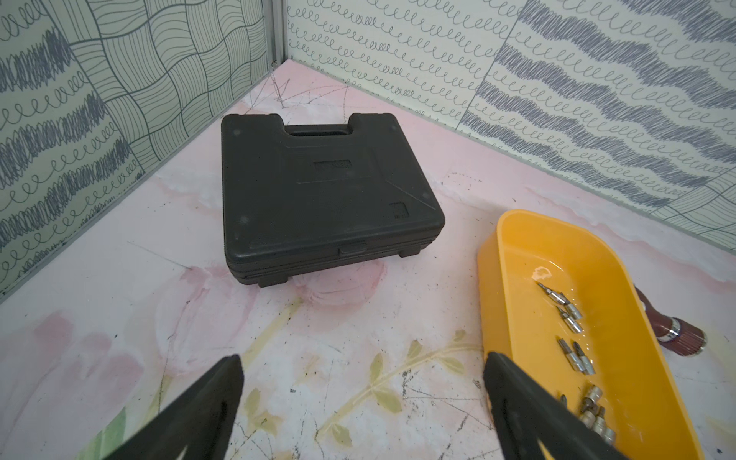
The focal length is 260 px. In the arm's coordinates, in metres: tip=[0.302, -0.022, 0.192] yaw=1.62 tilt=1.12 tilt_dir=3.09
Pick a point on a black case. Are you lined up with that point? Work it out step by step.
Black case: at (328, 197)
Spot straight below the gripper: (325, 405)
Offset right in the image ≈ -0.016 m
Offset up in the image ≈ 0.166 m
Image right, in the arm's axes = (cos(yaw), sin(yaw)) = (cos(1.62), sin(1.62)) = (-0.049, 0.999)
Image up, in the arm's axes = (-sin(yaw), cos(yaw)) = (-0.999, -0.049)
Move = offset right · image right + offset up · image up = -0.016 · (-0.049, 0.999) + 0.166 · (-0.999, -0.049) = (-0.165, -0.024) m
Target = tip + move = (0.302, -0.022) + (-0.165, -0.024) = (0.137, -0.046) m
Distance to move = √((-0.165)² + (-0.024)²) = 0.167 m
Lined up (within 0.02 m)? 0.167 ≥ 0.02, so no
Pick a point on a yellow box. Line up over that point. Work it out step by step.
Yellow box: at (535, 246)
Spot straight below the gripper: (325, 405)
Offset right in the image ≈ 0.271 m
Offset up in the image ≈ 0.170 m
Image right, in the arm's axes = (cos(yaw), sin(yaw)) = (cos(1.62), sin(1.62)) = (-0.049, 0.999)
Image up, in the arm's axes = (-sin(yaw), cos(yaw)) = (-0.999, -0.049)
Move = offset right · image right + offset up · image up = 0.271 · (-0.049, 0.999) + 0.170 · (-0.999, -0.049) = (-0.183, 0.262) m
Target = tip + move = (0.302, -0.022) + (-0.183, 0.262) = (0.119, 0.240) m
Distance to move = √((-0.183)² + 0.262²) = 0.320 m
Lined up to begin with (within 0.02 m)? 0.320 ≥ 0.02, so no
